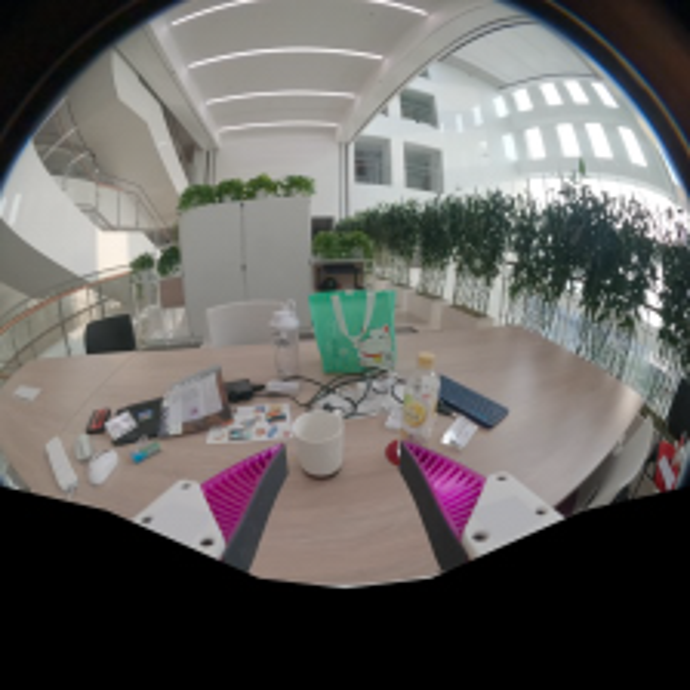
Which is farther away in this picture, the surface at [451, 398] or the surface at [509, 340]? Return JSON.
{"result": "surface at [509, 340]"}

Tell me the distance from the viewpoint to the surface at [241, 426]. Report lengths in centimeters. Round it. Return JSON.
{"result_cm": 60}

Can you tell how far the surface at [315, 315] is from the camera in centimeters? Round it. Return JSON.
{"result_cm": 81}

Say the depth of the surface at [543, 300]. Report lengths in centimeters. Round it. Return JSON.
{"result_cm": 213}

